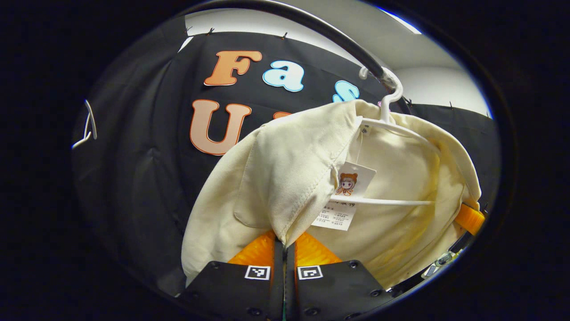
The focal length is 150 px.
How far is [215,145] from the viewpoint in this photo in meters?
0.653

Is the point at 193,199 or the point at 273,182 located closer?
the point at 273,182

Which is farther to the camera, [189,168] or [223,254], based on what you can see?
[189,168]

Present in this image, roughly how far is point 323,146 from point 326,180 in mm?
30

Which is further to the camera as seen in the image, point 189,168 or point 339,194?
point 189,168

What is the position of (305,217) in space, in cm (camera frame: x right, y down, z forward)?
(1.6, 4.9, 10.3)

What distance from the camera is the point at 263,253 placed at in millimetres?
87

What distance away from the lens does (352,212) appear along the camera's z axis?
5.28 inches

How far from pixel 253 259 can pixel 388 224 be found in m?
0.186

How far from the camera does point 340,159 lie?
4.14 inches

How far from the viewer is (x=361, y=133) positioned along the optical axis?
0.145 metres

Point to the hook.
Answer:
(398,89)

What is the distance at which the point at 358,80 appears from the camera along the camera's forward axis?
2.607 ft

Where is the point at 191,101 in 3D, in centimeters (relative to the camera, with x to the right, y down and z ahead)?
(-49.4, -36.3, 56.8)

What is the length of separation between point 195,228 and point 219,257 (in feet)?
0.158

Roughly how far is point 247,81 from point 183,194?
856 millimetres

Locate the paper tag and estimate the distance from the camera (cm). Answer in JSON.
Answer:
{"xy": [348, 194], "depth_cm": 14.0}

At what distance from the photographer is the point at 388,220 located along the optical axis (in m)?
0.146

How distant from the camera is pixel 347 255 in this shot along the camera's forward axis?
143mm
